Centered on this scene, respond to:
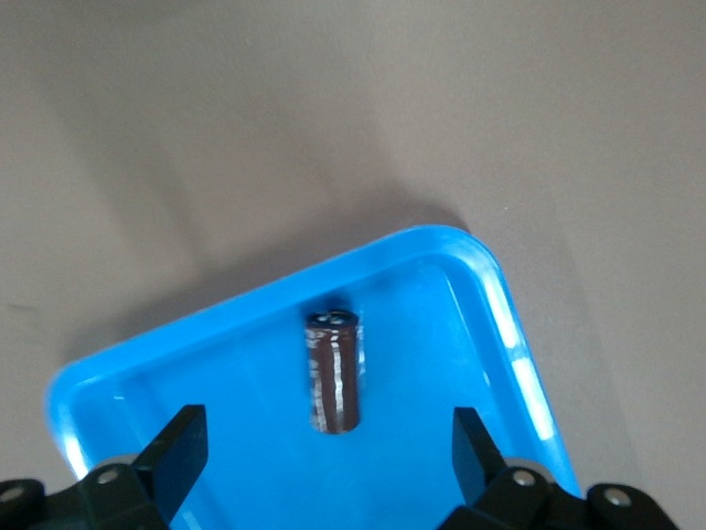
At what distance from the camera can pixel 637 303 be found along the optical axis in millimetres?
230

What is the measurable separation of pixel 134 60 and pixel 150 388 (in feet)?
0.614

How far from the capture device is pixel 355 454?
263 mm

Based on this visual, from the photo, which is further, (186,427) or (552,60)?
(552,60)

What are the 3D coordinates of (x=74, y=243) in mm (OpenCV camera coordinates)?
(-164, -15, 246)

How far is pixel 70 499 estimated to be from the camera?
0.340 feet

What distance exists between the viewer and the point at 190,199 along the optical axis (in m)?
0.235

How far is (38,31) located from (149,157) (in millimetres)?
82

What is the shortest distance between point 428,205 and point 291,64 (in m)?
0.100

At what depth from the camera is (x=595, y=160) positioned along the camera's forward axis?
214 mm

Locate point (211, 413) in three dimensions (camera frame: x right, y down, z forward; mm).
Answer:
(-90, 89, 264)

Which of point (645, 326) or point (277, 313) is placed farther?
point (645, 326)

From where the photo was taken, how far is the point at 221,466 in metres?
0.273

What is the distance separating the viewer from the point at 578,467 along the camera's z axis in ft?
0.838

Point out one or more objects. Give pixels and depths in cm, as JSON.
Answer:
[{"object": "dark brown capacitor", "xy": [332, 370], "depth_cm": 21.9}]

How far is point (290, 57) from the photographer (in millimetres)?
214

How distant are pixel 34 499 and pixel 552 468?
220mm

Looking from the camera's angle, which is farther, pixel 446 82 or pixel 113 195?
pixel 113 195
